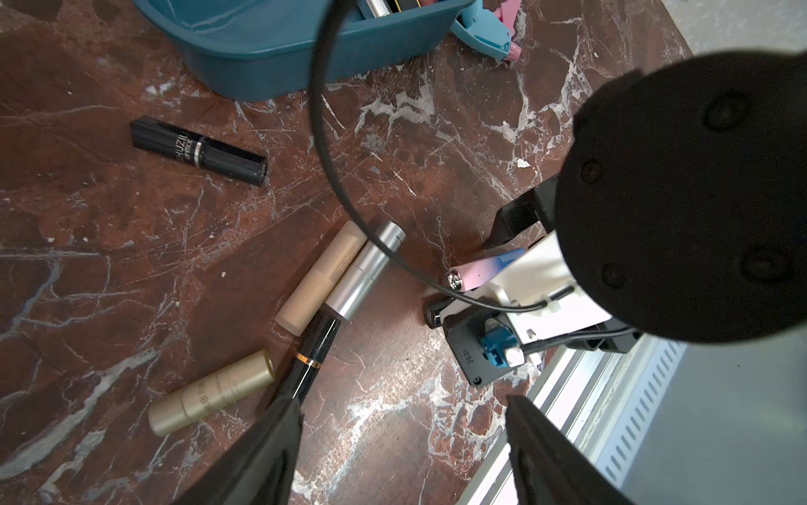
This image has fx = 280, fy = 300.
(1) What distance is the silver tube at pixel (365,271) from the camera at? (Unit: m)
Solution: 0.204 m
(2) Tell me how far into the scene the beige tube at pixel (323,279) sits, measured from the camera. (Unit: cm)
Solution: 19.7 cm
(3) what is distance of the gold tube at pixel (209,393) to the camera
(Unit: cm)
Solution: 16.7 cm
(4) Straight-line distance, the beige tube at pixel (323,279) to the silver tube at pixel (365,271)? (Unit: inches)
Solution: 1.2 in
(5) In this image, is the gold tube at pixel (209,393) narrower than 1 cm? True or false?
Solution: false
